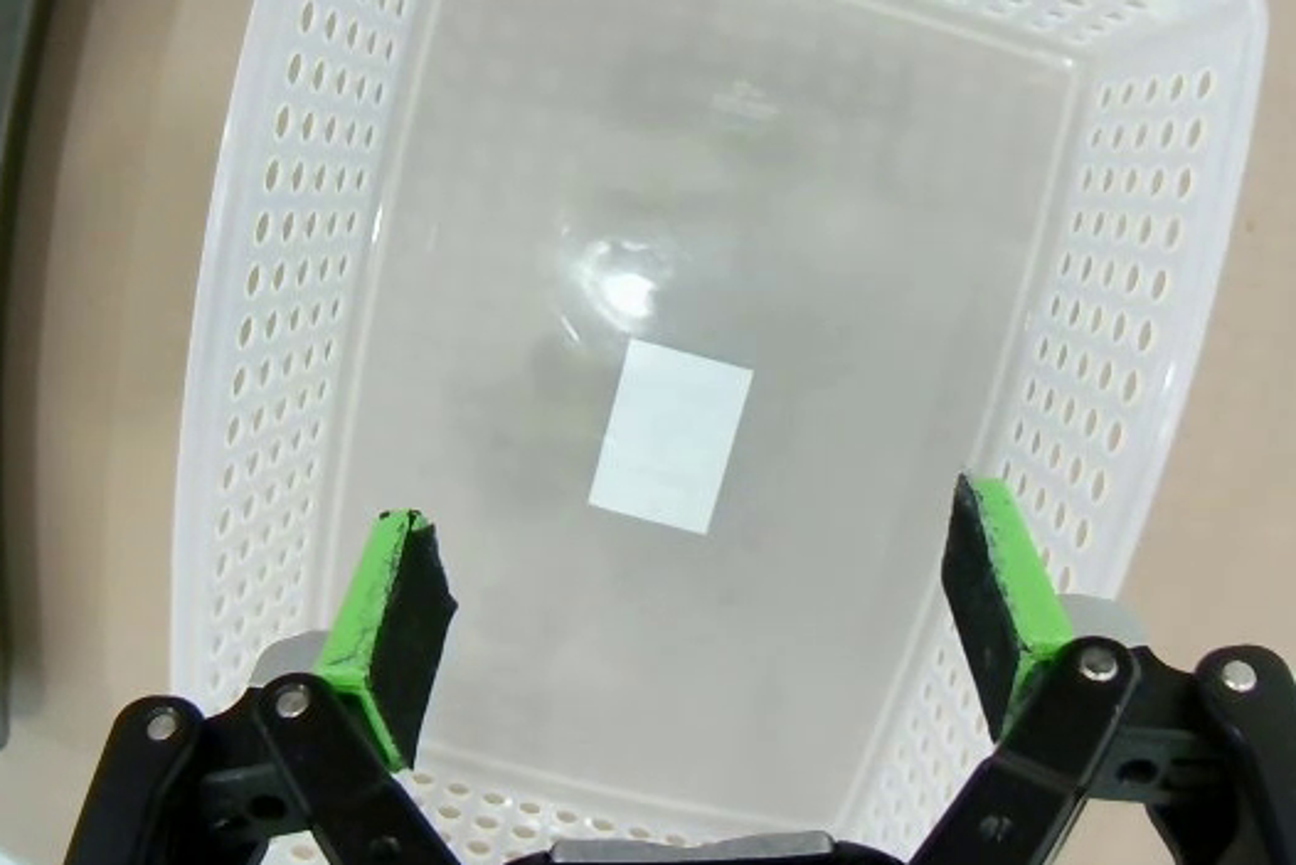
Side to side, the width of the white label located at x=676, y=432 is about 4 cm.
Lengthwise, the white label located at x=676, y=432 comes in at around 5 cm.
